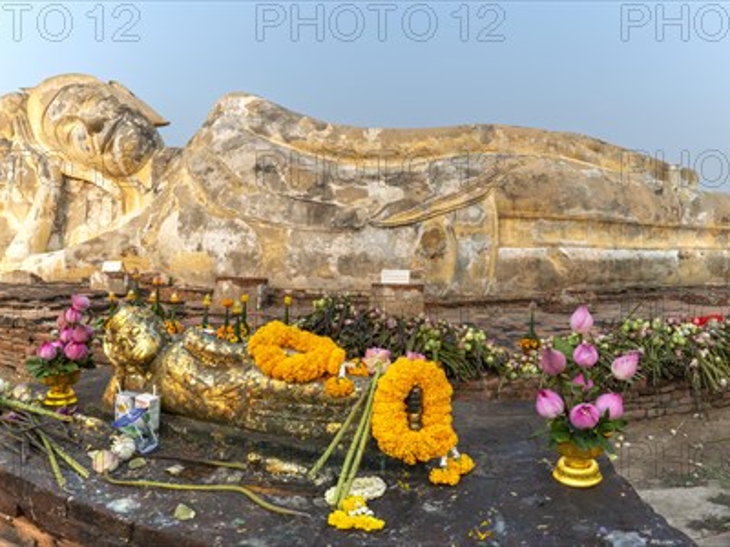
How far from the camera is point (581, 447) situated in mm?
2088

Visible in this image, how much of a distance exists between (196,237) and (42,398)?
4290 millimetres

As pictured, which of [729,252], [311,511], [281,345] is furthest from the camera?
[729,252]

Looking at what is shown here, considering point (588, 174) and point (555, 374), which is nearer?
point (555, 374)

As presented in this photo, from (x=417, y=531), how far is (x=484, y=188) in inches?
223

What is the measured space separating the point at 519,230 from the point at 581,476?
5.40 m

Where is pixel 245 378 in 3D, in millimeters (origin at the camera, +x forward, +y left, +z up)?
(2641, 506, -453)

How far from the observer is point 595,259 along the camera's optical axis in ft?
24.4

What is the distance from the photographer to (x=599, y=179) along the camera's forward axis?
7617mm

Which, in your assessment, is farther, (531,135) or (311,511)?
(531,135)

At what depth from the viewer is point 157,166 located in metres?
9.56

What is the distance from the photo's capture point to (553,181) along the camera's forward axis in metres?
7.31

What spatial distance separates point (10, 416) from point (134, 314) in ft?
2.42

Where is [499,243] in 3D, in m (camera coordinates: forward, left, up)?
(7.18, -1.66, 0.37)

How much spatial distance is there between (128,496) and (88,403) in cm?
119

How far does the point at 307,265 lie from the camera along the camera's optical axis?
7040mm

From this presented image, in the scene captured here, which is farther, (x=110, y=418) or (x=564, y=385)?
(x=110, y=418)

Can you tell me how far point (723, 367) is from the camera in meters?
4.56

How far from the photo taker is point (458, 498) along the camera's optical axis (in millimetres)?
2142

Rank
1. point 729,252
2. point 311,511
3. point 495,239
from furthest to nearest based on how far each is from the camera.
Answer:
point 729,252 > point 495,239 > point 311,511

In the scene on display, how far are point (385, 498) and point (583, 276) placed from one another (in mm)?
5973

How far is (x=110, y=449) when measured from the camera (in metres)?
2.67

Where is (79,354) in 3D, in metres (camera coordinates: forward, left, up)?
(3.11, 1.39, -0.40)
